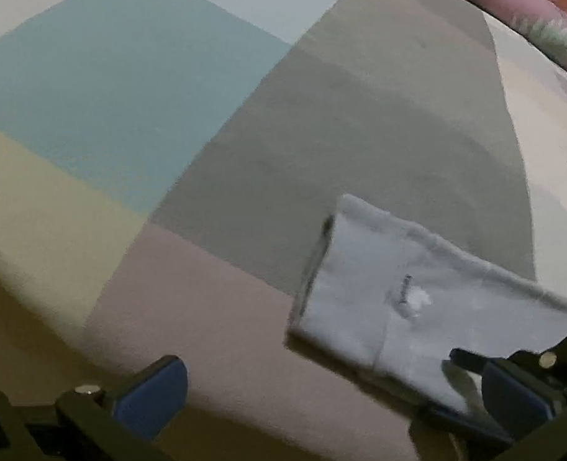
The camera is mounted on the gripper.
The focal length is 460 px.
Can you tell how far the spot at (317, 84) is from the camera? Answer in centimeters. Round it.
about 34 cm
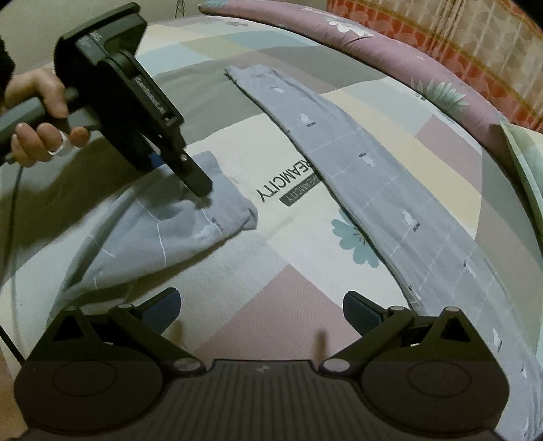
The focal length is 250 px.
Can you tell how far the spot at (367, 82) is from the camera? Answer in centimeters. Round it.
about 50 cm
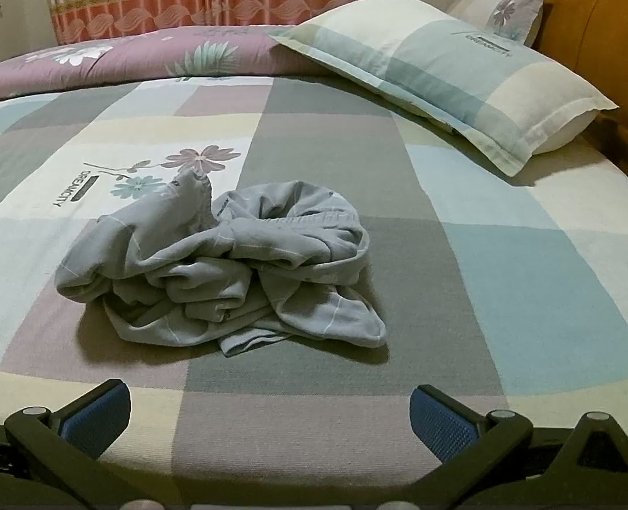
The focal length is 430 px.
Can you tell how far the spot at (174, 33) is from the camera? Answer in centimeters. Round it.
about 110 cm
